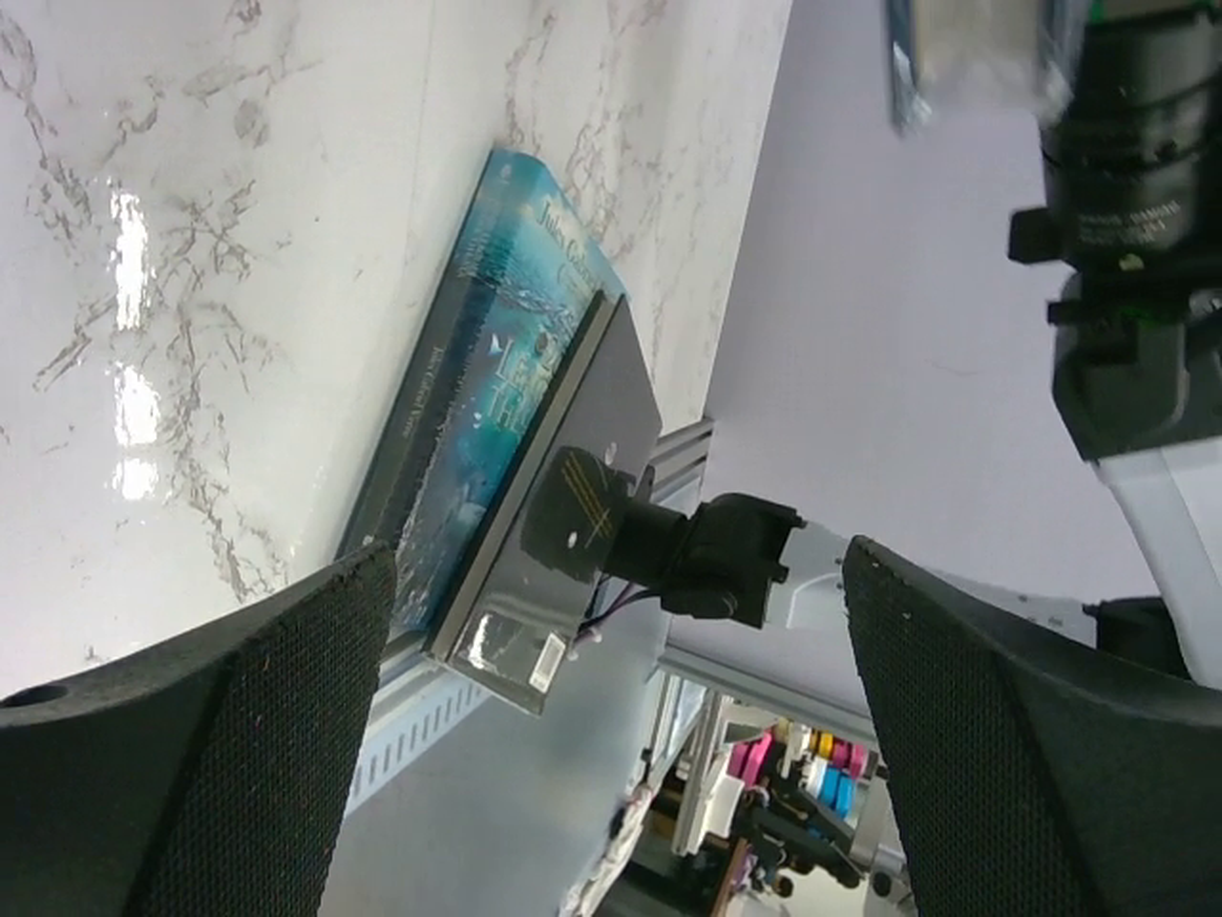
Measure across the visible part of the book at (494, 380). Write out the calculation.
True size ≈ 21.6 cm
Edge pixels: (398, 630), (566, 198)
Apparent size = √((566 - 398)² + (630 - 198)²) = 464 px
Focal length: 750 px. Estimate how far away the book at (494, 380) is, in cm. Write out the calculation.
Distance = focal length · true size / apparent size = 750 · 21.6 / 464 = 34.9 cm
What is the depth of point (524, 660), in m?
0.42
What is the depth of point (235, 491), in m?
0.26
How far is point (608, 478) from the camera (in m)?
0.47
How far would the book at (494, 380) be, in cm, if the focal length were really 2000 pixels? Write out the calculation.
Distance = focal length · true size / apparent size = 2000 · 21.6 / 464 = 93.1 cm
